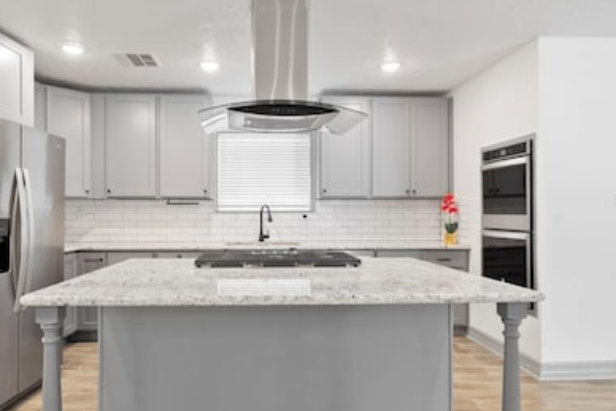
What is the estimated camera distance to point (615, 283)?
3.79 meters

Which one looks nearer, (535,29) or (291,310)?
(291,310)

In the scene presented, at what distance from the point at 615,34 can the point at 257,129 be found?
2.69 metres

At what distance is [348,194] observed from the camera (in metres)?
5.23

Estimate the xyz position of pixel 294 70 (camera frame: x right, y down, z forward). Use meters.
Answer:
(-0.08, -0.74, 2.73)

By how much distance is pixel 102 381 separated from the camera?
219 cm

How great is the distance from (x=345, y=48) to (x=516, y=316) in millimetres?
2590

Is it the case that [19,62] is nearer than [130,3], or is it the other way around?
[130,3]

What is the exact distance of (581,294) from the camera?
12.3 ft

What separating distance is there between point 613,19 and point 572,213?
1.33 meters

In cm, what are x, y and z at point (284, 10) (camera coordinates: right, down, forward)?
(-14, -110, 282)

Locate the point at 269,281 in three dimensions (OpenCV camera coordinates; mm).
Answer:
(-168, 321, 2061)

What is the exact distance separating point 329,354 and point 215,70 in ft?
9.69

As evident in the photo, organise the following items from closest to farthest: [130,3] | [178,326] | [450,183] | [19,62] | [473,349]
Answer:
1. [178,326]
2. [130,3]
3. [19,62]
4. [473,349]
5. [450,183]

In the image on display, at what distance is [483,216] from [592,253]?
1002mm

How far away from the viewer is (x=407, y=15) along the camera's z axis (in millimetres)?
3295

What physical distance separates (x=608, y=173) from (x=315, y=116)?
2.35 meters

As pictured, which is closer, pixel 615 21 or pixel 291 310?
pixel 291 310

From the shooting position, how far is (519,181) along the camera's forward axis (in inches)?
157

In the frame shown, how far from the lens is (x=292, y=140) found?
545 centimetres

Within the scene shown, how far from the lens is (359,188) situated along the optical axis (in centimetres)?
525

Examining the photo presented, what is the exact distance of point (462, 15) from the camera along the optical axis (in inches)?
131

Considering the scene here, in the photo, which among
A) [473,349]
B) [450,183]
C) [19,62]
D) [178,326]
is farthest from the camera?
[450,183]
